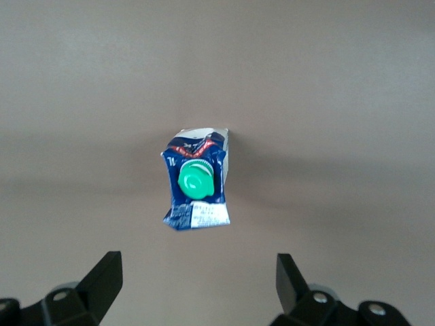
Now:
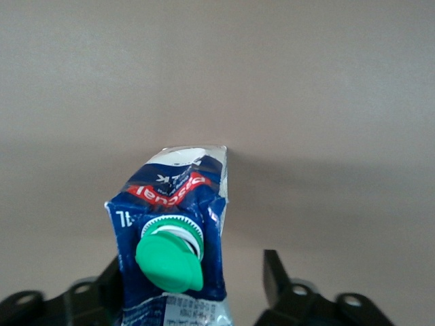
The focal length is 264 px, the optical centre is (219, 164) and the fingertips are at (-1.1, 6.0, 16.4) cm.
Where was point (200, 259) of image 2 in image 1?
[212, 180]
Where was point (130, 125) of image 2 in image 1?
[158, 112]
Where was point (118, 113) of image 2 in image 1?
[149, 103]
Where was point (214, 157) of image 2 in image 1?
[219, 133]
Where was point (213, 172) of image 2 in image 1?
[219, 141]
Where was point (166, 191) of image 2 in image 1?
[190, 151]
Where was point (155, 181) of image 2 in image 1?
[185, 145]
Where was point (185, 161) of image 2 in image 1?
[201, 135]
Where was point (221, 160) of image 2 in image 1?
[224, 136]
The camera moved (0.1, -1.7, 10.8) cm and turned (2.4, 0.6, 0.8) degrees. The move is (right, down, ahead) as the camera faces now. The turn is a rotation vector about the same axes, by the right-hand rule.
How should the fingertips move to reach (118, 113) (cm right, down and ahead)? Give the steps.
Same point in image 1: (149, 103)
Lens distortion: small
Corrected for the turn = (149, 103) rotated by (-2.4, -0.6, -0.8) degrees = (146, 115)
Parallax in x = 146 - 118 = 28 px
Pixels from centre = 146 - 219 = -73 px
Depth = (focal length * move right - pixels from centre * move ahead) / parallax = (264 * 0.1 - (-73) * 10.8) / 28 = (26.4 - (-788.4)) / 28 = 814.8 / 28 = 29.1 cm
Right of the camera = (x - centre x) * depth / focal length = (118 - 219) * 29.1 / 264 = -11.1 cm
Down from the camera = (y - centre y) * depth / focal length = (113 - 164) * 29.1 / 264 = -5.6 cm
From the fingertips = (right, down, depth) - fingertips = (-11.1, -5.6, 29.1) - (-1.1, 6.0, 16.4) = (-10.0, -11.6, 12.7) cm
Between the fingers? no
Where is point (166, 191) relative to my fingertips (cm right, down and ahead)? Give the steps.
Same point in image 1: (190, 151)
Lens distortion: small
Corrected for the turn = (190, 151) rotated by (-2.4, -0.6, -0.8) degrees = (187, 162)
Parallax in y = 162 - 191 = -29 px
Pixels from centre = 162 - 164 = -2 px
Depth = (focal length * move down - pixels from centre * move ahead) / parallax = (264 * (-1.7) - (-2) * 10.8) / (-29) = (-448.8 - (-21.6)) / (-29) = -427.2 / (-29) = 14.7 cm
Right of the camera = (x - centre x) * depth / focal length = (166 - 219) * 14.7 / 264 = -3.0 cm
Down from the camera = (y - centre y) * depth / focal length = (191 - 164) * 14.7 / 264 = 1.5 cm
From the fingertips = (right, down, depth) - fingertips = (-3.0, 1.5, 14.7) - (-1.1, 6.0, 16.4) = (-1.9, -4.5, -1.7) cm
Between the fingers? no
